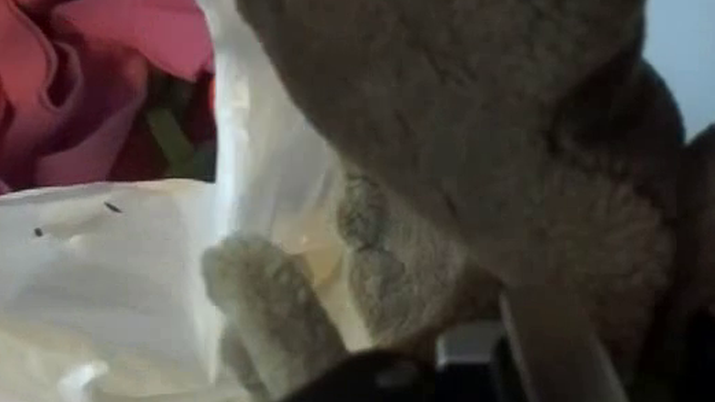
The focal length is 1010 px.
As the crow flies, the surface at (556, 314) to the surface at (354, 100) is 4 cm.
From the viewpoint of this photo, the surface at (170, 7) is 35 cm away.
From the lens, the surface at (354, 100) is about 13 cm away.
From the lens, the surface at (548, 345) is about 12 cm away.
